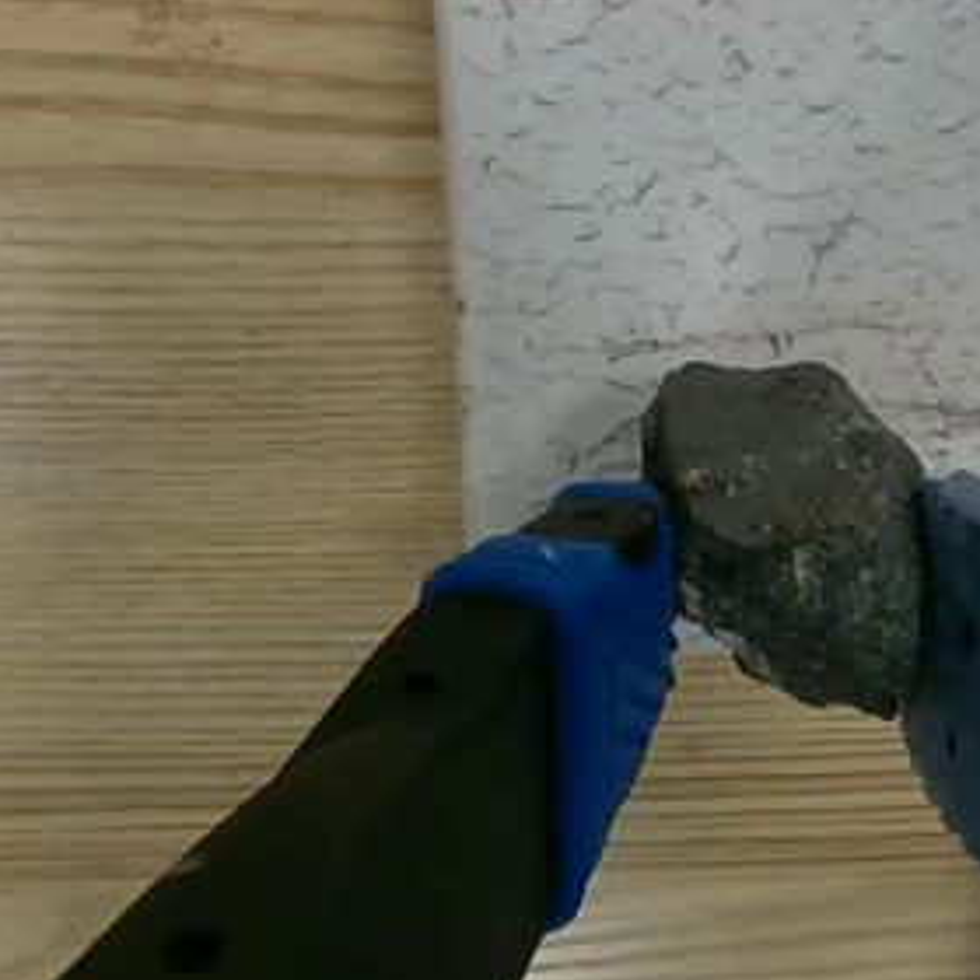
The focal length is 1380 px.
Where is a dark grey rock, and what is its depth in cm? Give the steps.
Pixel: (792, 491)
Endpoints: (782, 369), (782, 687)
Apparent size = 687 - 369 = 318 px
Actual size: about 3.0 cm
Depth = focal length * actual size / apparent size = 1380 * 3.0 / 318 = 13.0 cm
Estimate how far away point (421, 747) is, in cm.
9.2
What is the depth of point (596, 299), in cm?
11.9
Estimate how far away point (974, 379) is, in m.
0.125
